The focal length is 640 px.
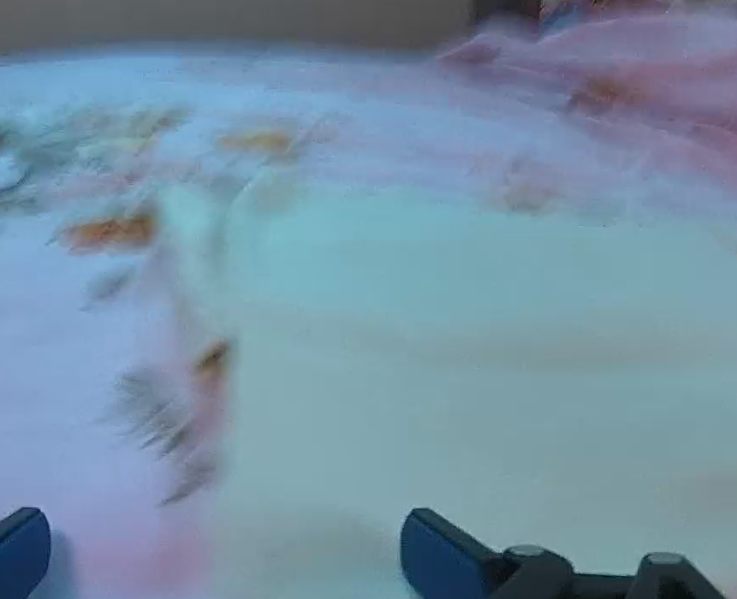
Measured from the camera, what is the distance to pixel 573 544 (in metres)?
0.165

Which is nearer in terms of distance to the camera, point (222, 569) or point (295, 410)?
point (222, 569)

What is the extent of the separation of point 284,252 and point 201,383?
115 millimetres

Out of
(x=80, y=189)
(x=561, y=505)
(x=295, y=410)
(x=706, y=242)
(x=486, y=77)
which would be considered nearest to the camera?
(x=561, y=505)

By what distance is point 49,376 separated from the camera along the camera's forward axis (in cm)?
19.4

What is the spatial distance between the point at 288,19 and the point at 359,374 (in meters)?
1.576

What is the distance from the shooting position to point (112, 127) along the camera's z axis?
49.3cm

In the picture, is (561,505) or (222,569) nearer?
(222,569)

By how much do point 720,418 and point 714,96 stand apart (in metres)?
0.560

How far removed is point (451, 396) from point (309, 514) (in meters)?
0.076

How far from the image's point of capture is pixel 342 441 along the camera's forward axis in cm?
18.9

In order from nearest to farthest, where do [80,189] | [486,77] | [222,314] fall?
[222,314] → [80,189] → [486,77]

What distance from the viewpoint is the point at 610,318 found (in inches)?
11.49

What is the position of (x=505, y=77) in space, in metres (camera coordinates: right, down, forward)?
(0.214, -0.329, 0.894)

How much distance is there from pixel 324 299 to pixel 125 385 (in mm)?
98

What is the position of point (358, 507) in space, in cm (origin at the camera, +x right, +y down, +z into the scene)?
(-0.2, 5.6, 16.6)

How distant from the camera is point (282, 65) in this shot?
0.878 metres

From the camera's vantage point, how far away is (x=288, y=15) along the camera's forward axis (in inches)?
62.01

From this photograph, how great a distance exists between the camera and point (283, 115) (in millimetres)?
574

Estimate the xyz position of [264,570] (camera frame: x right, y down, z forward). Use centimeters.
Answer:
(-2.4, 6.6, 14.3)

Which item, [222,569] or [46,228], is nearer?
[222,569]

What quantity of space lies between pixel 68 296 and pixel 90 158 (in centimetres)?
20.8

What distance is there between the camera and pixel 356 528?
160mm
